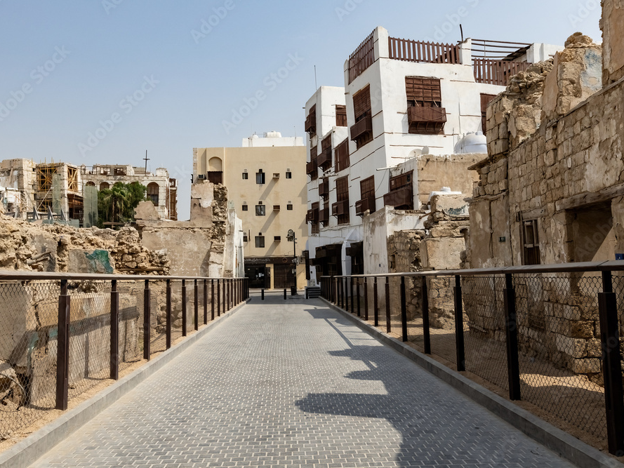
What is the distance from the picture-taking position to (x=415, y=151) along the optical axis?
31404mm

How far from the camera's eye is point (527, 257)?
28.2 feet

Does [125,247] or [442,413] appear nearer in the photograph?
[442,413]

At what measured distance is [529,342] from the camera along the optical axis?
8230mm

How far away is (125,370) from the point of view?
715 cm

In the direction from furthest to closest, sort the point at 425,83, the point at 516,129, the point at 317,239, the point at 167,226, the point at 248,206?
the point at 248,206
the point at 317,239
the point at 425,83
the point at 167,226
the point at 516,129

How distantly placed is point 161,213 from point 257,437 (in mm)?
56685

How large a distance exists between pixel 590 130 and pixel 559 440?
4.22 metres

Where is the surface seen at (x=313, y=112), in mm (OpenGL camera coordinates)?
(133, 11981, -48634)

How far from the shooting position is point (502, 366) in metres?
6.78

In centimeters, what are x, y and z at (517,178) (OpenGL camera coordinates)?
(366, 99, -883)

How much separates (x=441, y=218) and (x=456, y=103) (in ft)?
69.5

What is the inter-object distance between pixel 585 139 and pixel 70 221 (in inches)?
1311

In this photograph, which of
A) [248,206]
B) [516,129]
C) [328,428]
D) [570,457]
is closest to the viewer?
[570,457]

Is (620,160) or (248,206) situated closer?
(620,160)

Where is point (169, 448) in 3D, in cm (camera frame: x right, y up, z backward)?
(-120, -180, -412)

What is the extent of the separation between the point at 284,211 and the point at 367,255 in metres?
33.4

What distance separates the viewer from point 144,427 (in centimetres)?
473

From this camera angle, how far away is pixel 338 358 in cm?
840

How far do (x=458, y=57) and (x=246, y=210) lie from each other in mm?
29648

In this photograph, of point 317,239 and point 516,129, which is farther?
point 317,239

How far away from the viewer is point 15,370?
5569 millimetres

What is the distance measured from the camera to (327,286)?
27285mm
